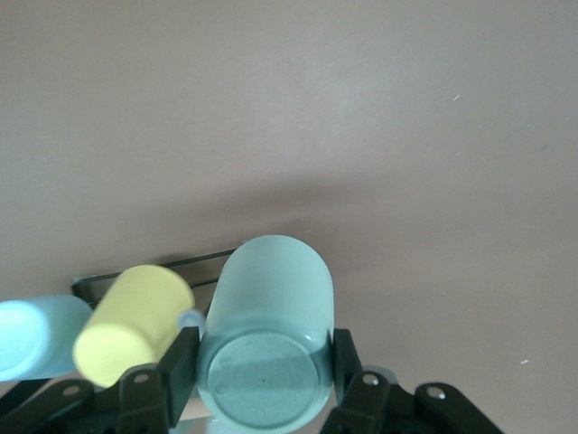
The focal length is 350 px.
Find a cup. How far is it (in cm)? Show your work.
Location: (272, 308)
Opposite edges: (205, 331), (332, 337)
Size in pixels = sqrt((332 - 205)^2 + (337 - 331)^2) = 127 px
Real size ≈ 5.3 cm
Depth = focal length * real size / size in pixels = 350 * 5.3 / 127 = 14.6 cm
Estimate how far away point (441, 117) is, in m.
0.365
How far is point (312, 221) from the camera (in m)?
0.390
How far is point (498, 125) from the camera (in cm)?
36.6
